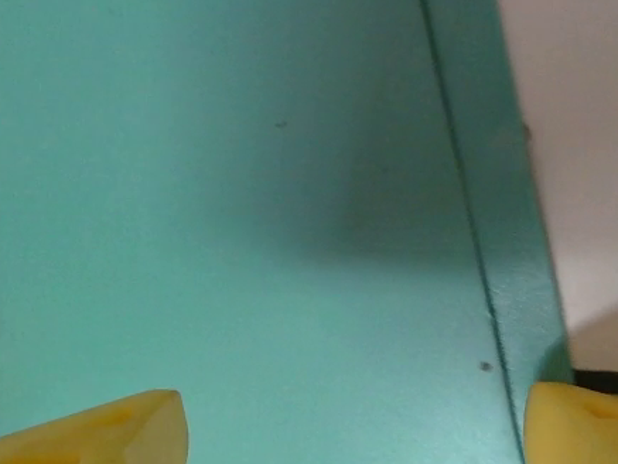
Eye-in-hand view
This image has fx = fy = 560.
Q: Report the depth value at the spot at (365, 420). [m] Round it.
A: 0.12 metres
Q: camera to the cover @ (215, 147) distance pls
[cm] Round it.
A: 13 centimetres
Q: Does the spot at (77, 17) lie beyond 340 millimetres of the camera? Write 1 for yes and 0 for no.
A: 0
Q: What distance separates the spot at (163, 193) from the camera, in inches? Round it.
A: 6 inches
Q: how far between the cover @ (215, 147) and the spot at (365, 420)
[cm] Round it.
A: 7 centimetres
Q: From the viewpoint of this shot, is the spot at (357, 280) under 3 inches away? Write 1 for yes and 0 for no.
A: 0
